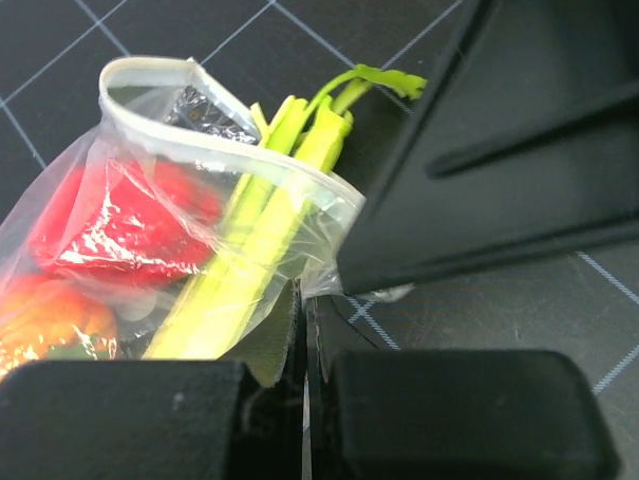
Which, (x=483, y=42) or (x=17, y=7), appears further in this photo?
(x=17, y=7)

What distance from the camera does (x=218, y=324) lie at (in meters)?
0.197

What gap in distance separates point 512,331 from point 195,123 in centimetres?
22.2

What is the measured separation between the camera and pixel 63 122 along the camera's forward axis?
31.7cm

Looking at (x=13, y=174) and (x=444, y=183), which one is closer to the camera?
(x=444, y=183)

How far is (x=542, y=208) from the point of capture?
0.080 m

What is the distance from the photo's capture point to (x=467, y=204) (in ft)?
0.291

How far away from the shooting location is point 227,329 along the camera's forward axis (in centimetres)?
19.7

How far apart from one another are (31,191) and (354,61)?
25.1 centimetres

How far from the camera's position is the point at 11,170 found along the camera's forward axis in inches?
12.28

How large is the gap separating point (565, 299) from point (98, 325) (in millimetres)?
238

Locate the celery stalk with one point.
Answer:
(263, 243)

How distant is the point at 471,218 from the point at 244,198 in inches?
5.40

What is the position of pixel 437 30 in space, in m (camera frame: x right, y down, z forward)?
(0.079, -0.141, 0.278)

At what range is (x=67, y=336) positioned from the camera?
0.195m

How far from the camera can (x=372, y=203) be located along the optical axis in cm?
9.9

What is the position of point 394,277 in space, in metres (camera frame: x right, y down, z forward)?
(0.017, 0.009, 0.096)

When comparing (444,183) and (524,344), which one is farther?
(524,344)
